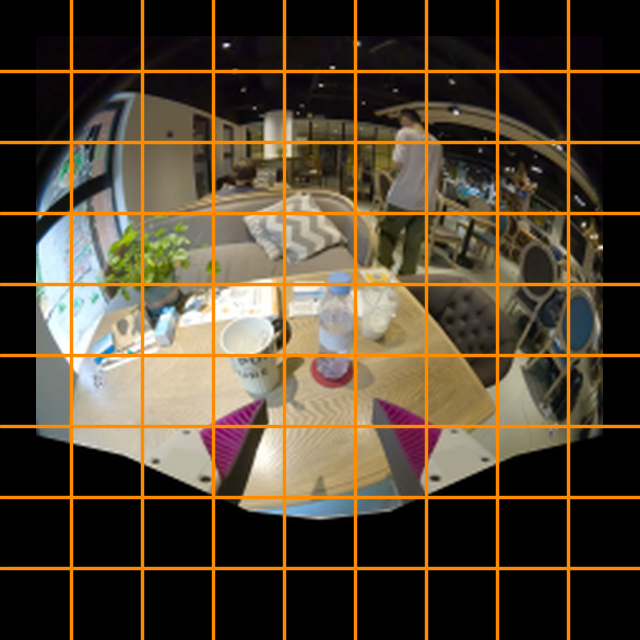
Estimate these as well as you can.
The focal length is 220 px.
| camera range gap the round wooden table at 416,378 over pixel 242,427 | 13.1 inches |
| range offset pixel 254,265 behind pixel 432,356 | 29.0 inches |
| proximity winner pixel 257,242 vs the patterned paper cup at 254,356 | The patterned paper cup at 254,356 |
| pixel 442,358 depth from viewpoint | 18.8 inches |
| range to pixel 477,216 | 80.8 inches |
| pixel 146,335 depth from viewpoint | 18.9 inches |
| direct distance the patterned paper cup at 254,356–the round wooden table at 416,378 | 13.3 inches |
